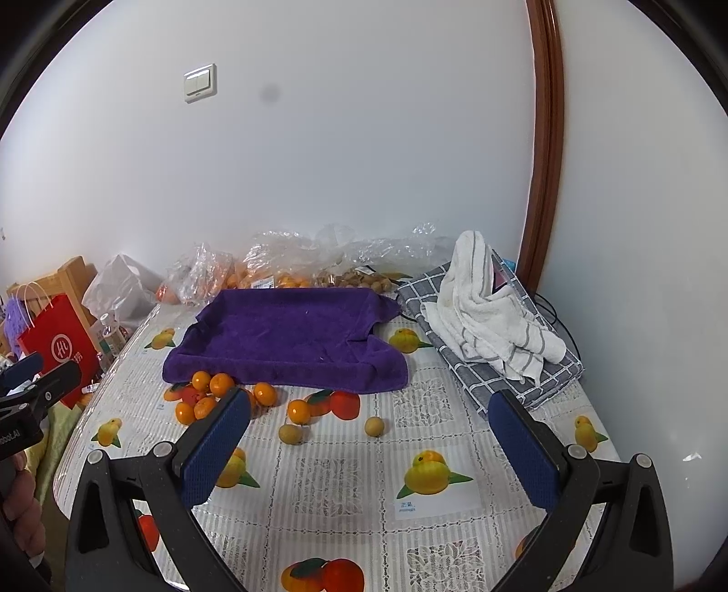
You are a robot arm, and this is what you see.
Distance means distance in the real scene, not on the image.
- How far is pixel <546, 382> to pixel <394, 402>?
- 232 mm
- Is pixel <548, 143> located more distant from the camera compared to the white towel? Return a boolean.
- true
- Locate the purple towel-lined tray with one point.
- <285, 338>
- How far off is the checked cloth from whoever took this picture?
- 366 mm
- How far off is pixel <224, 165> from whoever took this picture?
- 525 mm
